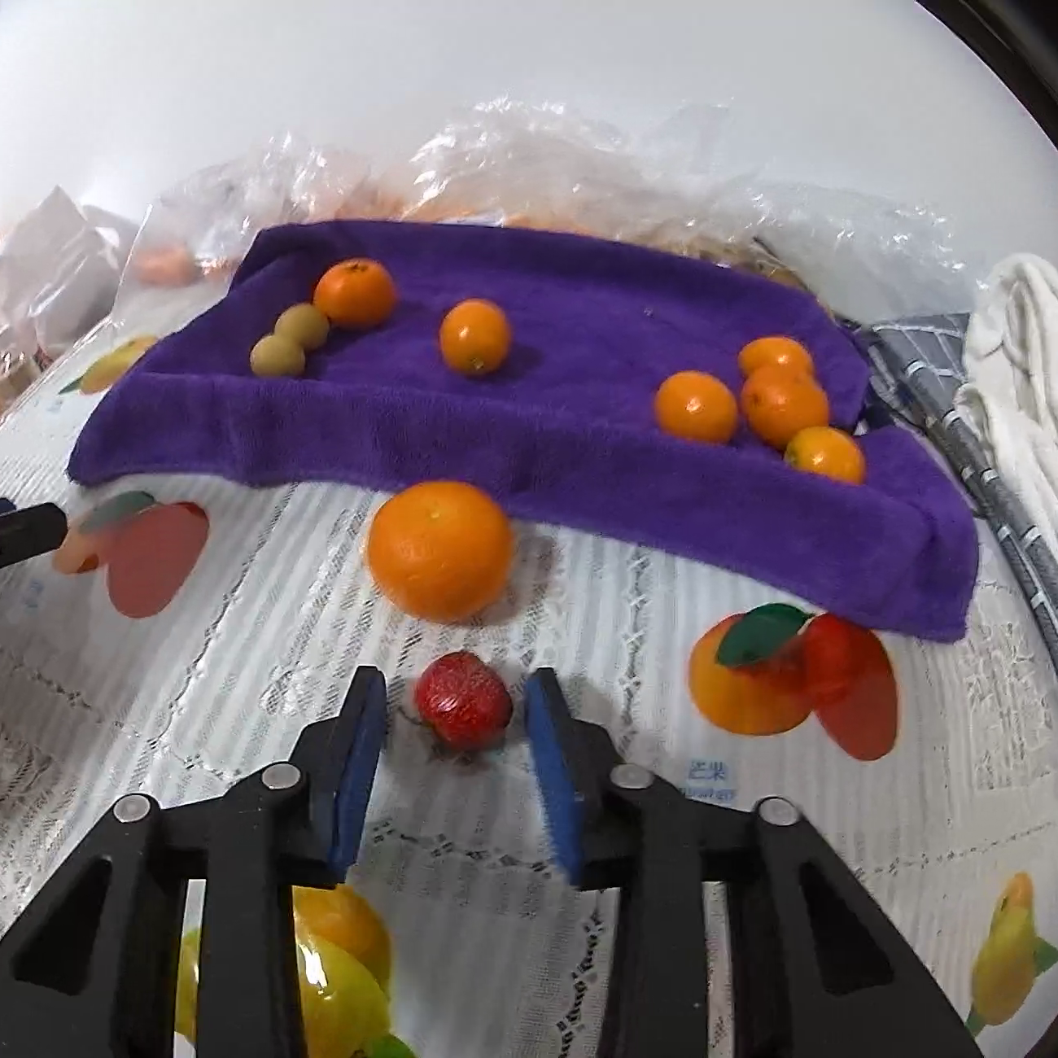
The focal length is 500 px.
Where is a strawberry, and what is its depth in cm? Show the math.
Pixel: (463, 706)
Opposite edges: (430, 663), (497, 742)
Size in pixels = √((497 - 430)² + (742 - 663)²) = 104 px
Actual size ≈ 2.5 cm
Distance = focal length · actual size / size in pixels = 500 · 2.5 / 104 = 12.0 cm
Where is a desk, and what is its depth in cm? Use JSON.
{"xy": [120, 733], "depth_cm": 11.9}
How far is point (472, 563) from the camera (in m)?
0.13
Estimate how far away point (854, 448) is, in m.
0.14
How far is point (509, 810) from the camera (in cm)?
10.9
